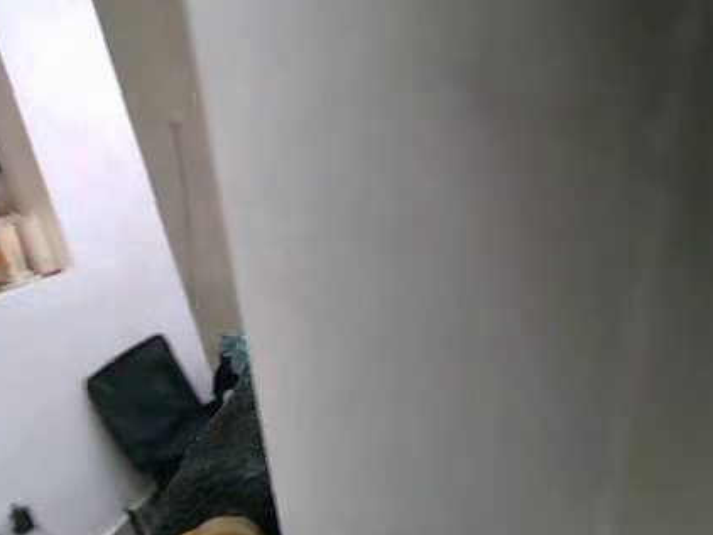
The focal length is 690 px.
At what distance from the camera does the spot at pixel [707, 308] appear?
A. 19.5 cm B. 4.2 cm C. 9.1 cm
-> B
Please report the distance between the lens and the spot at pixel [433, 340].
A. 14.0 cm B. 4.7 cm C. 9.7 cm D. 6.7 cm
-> B
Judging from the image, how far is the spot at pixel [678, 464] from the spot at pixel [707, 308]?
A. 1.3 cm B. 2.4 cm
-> A
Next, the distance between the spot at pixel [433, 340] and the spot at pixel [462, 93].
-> 1.7 cm
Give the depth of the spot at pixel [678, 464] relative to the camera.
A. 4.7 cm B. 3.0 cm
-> A
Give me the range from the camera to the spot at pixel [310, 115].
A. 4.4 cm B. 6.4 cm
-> A
